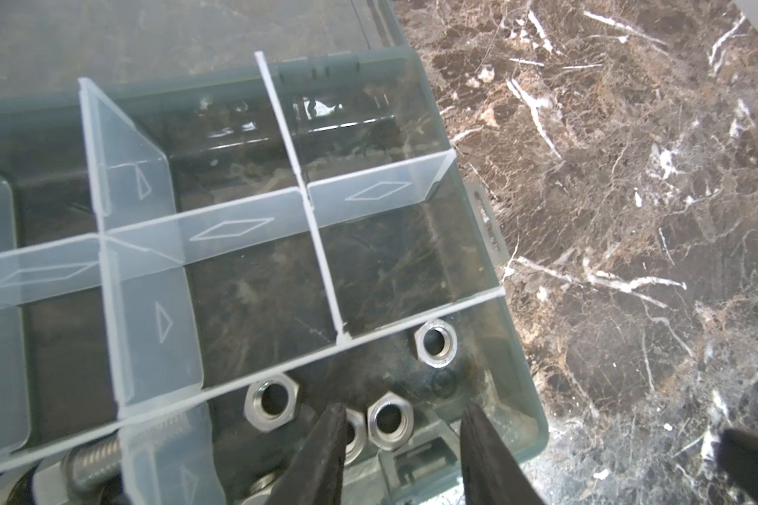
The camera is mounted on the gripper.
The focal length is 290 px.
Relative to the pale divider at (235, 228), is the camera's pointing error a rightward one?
Yes.
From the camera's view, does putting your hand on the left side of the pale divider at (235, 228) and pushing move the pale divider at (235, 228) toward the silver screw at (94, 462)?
No.
